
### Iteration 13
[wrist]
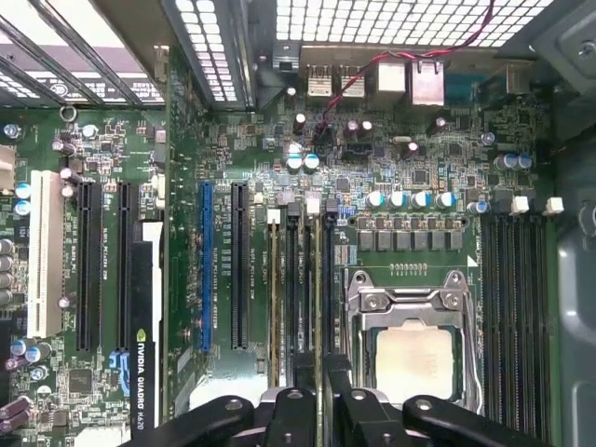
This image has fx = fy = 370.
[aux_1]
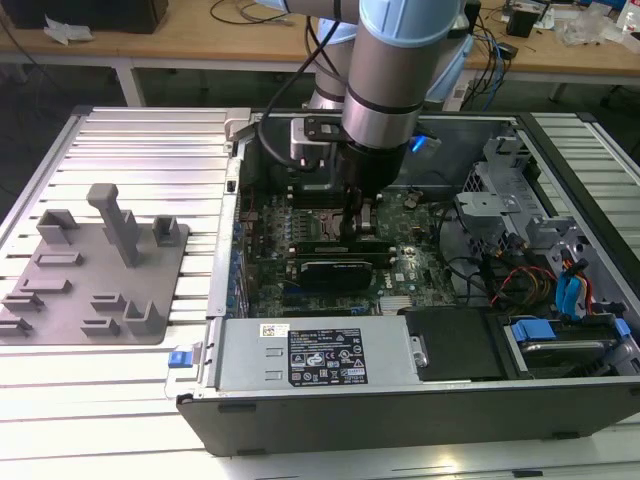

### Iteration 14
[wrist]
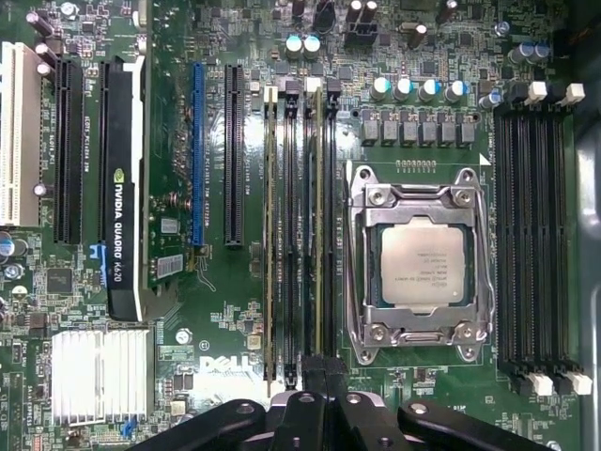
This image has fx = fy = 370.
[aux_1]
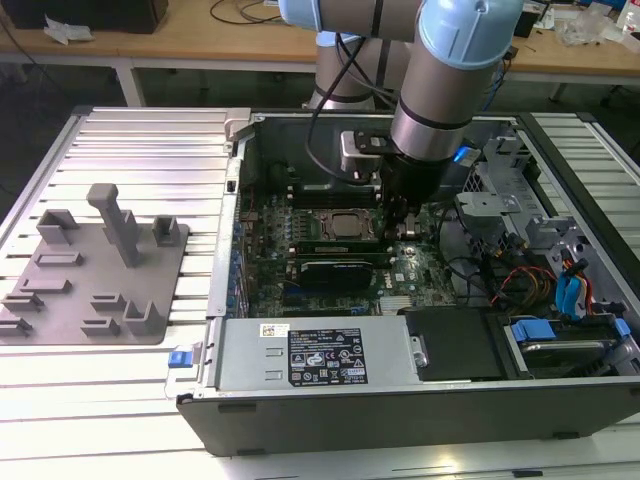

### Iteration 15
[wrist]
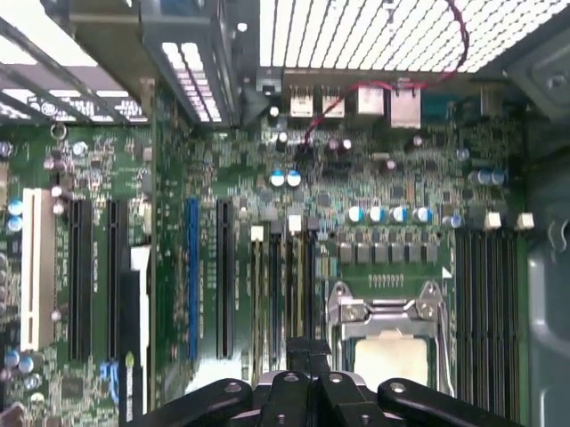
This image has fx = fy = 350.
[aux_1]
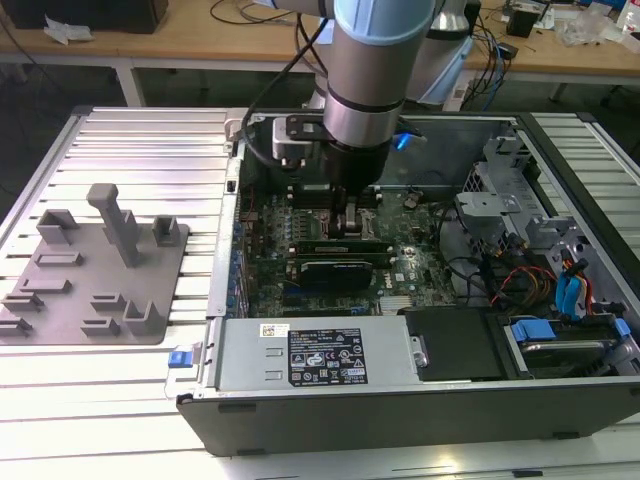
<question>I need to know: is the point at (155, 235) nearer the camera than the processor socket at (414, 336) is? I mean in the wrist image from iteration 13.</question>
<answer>Yes</answer>
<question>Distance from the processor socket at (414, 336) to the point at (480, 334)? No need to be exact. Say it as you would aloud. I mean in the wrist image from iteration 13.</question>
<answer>Forty-two millimetres</answer>
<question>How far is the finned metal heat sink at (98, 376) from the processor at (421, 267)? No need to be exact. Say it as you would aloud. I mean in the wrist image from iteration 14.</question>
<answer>One hundred sixty-five millimetres</answer>
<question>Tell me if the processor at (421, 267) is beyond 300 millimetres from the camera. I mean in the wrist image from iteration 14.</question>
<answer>No</answer>
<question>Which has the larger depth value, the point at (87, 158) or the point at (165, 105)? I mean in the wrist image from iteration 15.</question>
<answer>The point at (87, 158)</answer>
